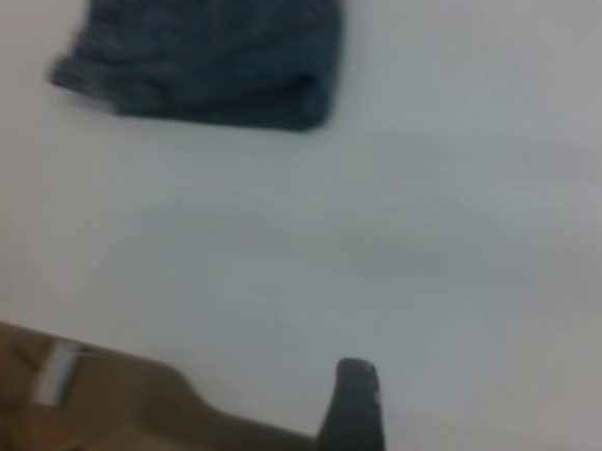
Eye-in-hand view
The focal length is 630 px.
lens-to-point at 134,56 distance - 64 cm
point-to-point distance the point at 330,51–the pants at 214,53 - 11 cm
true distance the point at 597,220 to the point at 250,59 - 34 cm
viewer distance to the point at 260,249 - 54 cm
